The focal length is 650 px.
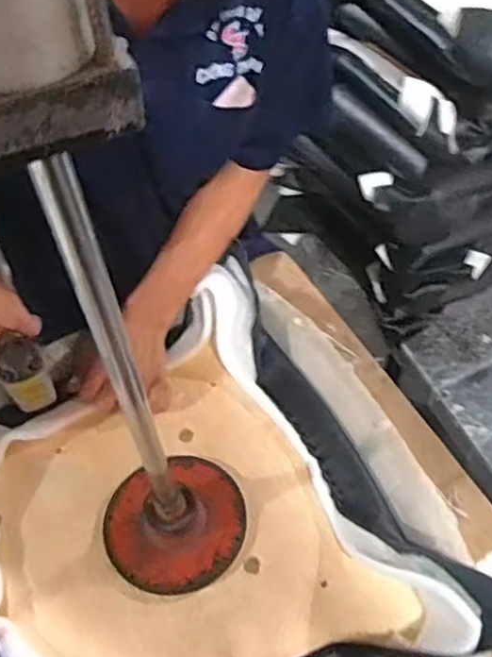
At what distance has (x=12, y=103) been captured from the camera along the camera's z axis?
0.245 meters

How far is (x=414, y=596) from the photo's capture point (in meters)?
0.639

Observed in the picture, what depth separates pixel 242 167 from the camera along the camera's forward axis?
0.757 m

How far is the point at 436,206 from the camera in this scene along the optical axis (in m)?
1.010

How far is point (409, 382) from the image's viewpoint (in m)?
1.233

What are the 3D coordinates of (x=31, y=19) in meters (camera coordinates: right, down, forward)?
(-0.072, -0.105, 0.235)

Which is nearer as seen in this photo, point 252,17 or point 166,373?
point 252,17

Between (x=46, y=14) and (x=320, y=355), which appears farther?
(x=320, y=355)

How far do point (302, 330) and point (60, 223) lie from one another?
0.507 metres

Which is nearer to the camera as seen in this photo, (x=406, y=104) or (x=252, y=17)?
(x=252, y=17)

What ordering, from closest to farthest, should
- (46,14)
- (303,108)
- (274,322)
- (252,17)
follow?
(46,14) → (252,17) → (303,108) → (274,322)

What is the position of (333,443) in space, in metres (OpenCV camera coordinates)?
(0.100, 0.131, 0.733)

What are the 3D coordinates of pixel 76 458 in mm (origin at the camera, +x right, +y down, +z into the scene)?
(-186, 145, 738)

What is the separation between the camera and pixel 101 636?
24.87 inches

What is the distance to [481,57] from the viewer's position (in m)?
0.847

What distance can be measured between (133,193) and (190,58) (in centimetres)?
15.7

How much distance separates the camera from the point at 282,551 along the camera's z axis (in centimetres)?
66.8

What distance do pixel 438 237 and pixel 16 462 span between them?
715mm

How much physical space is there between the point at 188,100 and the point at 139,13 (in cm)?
8.9

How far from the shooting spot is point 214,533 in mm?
675

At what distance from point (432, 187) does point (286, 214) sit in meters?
0.523

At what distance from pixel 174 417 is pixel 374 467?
0.784 ft

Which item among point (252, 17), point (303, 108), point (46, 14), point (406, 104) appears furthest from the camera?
point (406, 104)
